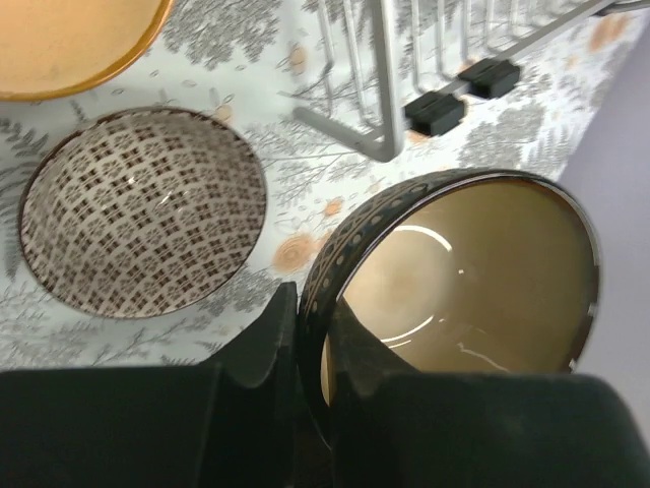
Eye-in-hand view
> How far does point <90, 40> lie from the point of view of this shot?
14 centimetres.
> how much further back is point <436, 48> compared to point <479, 88>
7 centimetres.
> Of point <216, 221> and point <578, 48>, which has the smaller depth?
Point <216, 221>.
> what depth is point <344, 44> at
27 centimetres.
> For this image, determine the depth of point <537, 97>.
45 centimetres.
